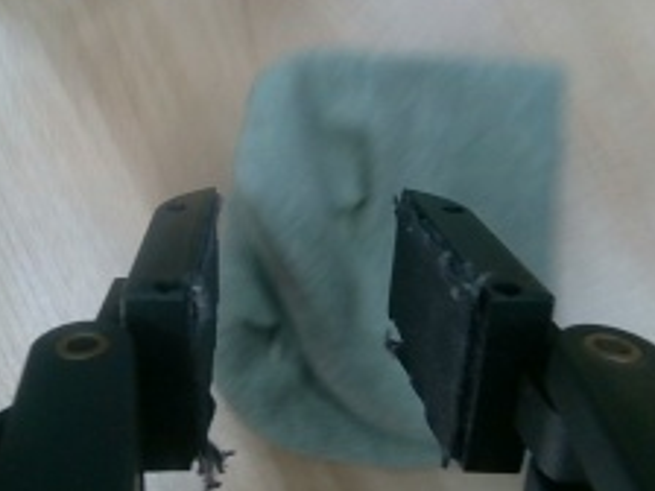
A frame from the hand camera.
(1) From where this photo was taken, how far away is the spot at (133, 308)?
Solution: Roughly 7.3 centimetres
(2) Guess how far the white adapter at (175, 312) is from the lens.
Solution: I don't see any white adapter in this image.
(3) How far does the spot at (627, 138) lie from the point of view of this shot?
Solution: Roughly 15.6 centimetres
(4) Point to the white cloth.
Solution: I can't find the white cloth in this picture.
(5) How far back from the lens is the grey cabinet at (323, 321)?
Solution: I don't see a grey cabinet.
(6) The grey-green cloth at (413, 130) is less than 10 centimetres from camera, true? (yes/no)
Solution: No
